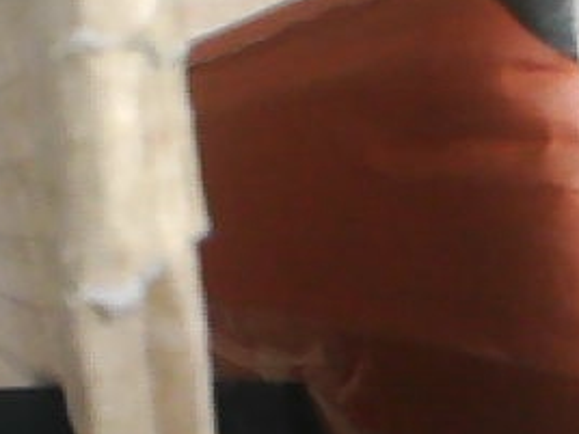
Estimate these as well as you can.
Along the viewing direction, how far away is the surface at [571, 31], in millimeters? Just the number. 134
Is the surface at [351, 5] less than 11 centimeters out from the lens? No.
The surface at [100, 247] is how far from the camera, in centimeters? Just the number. 7.9
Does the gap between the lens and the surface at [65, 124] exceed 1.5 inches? Yes.
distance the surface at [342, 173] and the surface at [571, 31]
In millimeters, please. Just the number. 49
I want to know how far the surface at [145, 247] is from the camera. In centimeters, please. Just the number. 8.0
